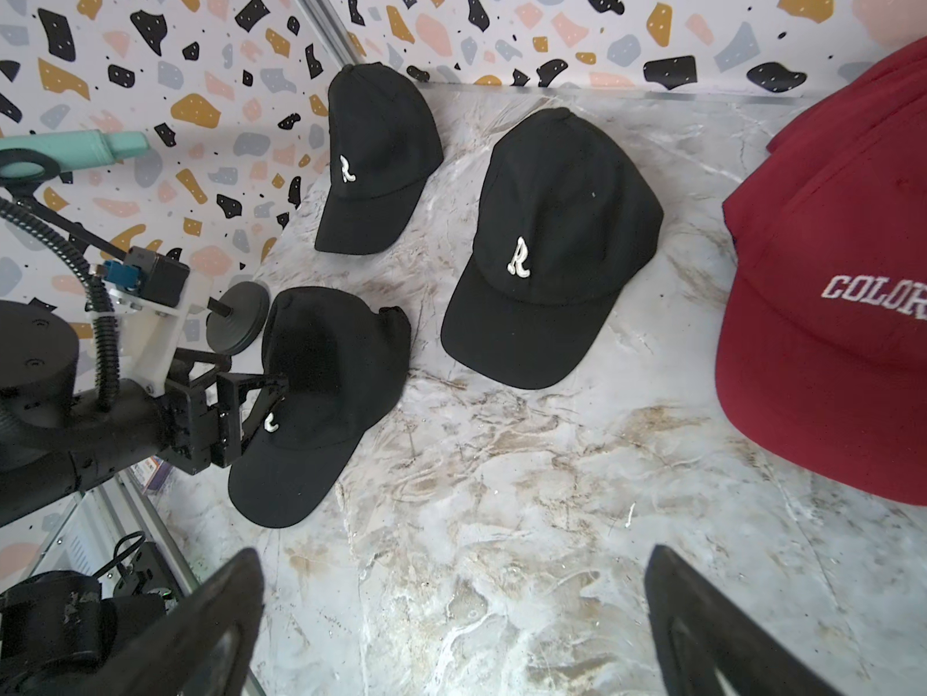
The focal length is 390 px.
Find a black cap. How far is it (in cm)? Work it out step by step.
Location: (569, 209)
Edges: (477, 229), (633, 275)
Apparent span = √((633 − 477)² + (275 − 229)²) = 163 px
Physical span ≈ 16.2 cm
Depth = focal length × physical span ÷ apparent span = 390 × 16.2 ÷ 163 = 38.8 cm
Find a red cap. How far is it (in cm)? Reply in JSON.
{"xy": [867, 373], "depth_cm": 25.2}
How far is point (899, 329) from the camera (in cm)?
23.4
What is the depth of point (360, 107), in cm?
49.8
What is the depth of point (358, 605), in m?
0.369
